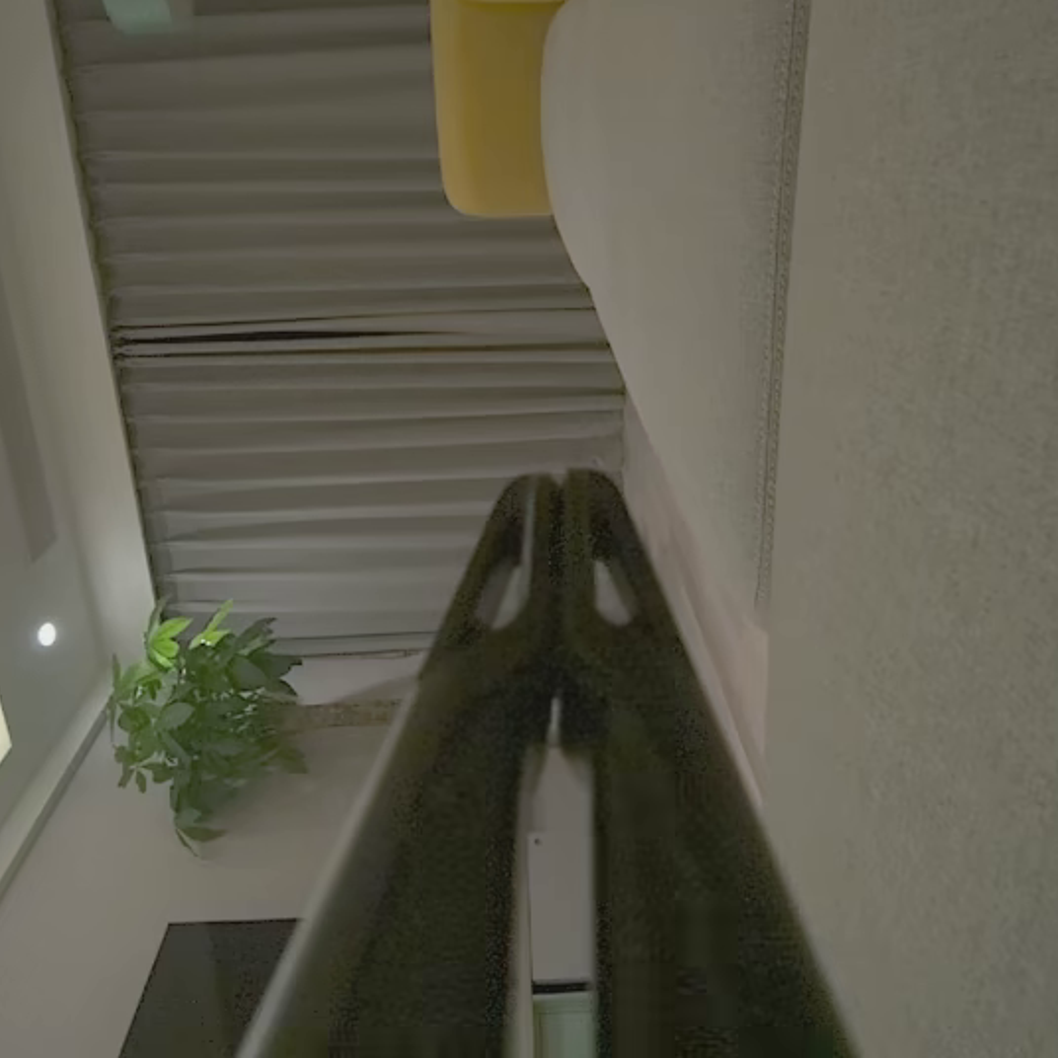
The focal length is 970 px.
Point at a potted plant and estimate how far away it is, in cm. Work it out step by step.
Location: (196, 711)
Edge pixels: (119, 775), (277, 654)
Size in pixels = sqrt((277 - 119)^2 + (775 - 654)^2) = 199 px
True size ≈ 66.8 cm
Distance from the camera = focal length * true size / size in pixels = 970 * 66.8 / 199 = 325.6 cm
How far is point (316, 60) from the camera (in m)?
3.553
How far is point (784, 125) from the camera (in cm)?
55.0
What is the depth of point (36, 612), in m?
3.785
